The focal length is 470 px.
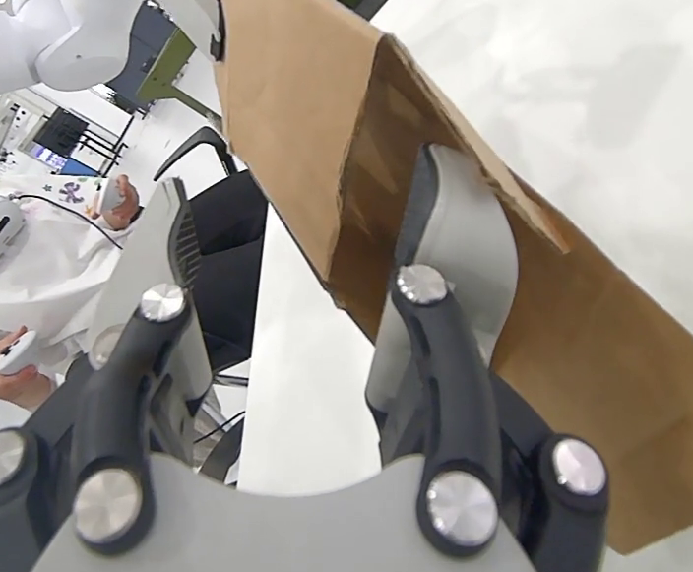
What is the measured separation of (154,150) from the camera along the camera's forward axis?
12.037 feet

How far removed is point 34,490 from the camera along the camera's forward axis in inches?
2.68

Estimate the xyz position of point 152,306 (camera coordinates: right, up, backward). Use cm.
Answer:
(-3.3, -0.4, -8.2)

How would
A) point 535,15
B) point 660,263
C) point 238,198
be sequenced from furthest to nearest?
point 238,198, point 535,15, point 660,263

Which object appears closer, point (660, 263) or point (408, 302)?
point (408, 302)

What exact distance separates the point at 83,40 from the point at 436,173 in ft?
1.410

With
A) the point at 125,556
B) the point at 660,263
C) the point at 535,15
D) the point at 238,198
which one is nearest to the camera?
the point at 125,556

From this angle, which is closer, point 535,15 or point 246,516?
point 246,516

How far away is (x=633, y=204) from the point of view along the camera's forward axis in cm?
22.5

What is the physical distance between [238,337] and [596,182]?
0.607 metres

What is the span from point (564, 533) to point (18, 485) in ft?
0.242

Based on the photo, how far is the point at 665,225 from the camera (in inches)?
8.31

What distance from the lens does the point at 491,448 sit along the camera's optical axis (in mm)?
71

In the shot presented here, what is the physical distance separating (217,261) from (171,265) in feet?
2.308

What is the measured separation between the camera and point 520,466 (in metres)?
0.077

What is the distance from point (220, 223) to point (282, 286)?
0.397 m

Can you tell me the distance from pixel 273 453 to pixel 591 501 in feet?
1.146

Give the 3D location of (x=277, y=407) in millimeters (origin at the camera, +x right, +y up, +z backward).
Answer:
(-57, -97, -413)

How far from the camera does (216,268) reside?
0.763 m

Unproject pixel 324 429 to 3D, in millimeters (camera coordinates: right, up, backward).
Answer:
(-15, -97, -355)

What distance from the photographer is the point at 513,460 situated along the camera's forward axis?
0.078m

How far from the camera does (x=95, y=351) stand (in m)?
0.079

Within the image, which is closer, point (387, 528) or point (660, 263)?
point (387, 528)
